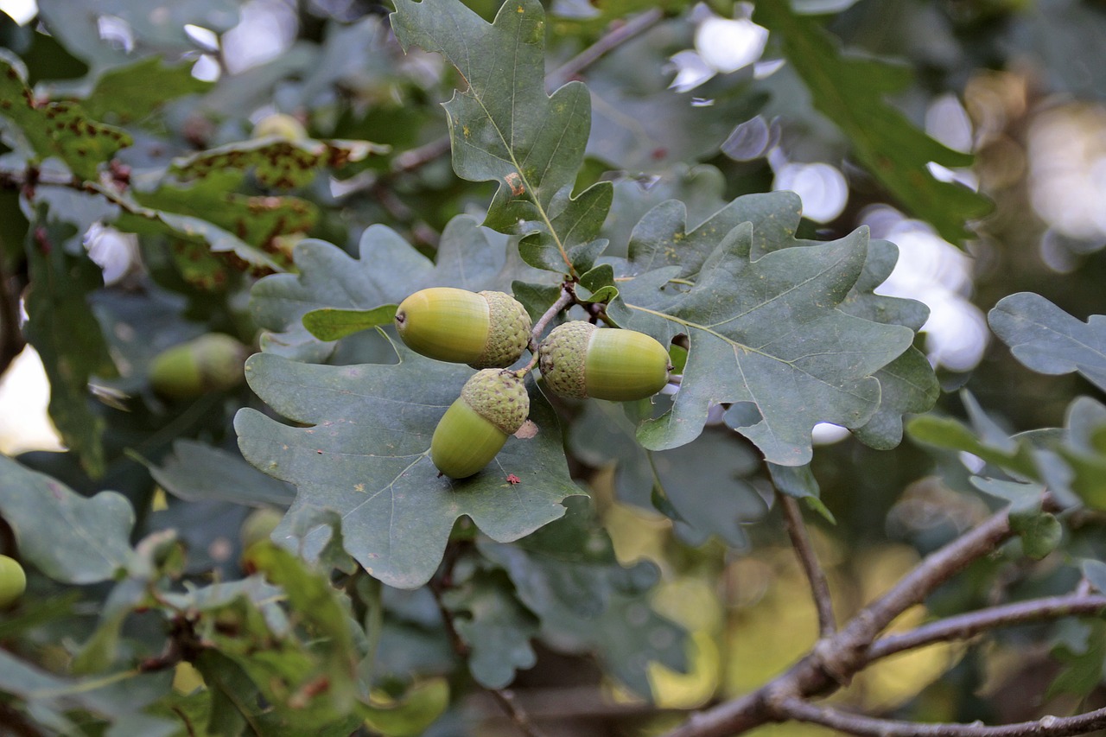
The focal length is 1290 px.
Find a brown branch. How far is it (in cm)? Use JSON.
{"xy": [809, 563], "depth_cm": 32.8}
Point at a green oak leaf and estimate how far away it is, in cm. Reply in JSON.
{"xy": [394, 458], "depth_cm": 26.1}
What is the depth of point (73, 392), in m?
0.365
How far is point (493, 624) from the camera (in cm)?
36.1
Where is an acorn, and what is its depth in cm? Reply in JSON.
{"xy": [465, 327], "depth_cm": 25.2}
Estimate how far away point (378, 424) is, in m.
0.266
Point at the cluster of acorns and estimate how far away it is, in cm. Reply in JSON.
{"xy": [504, 389], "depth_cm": 25.0}
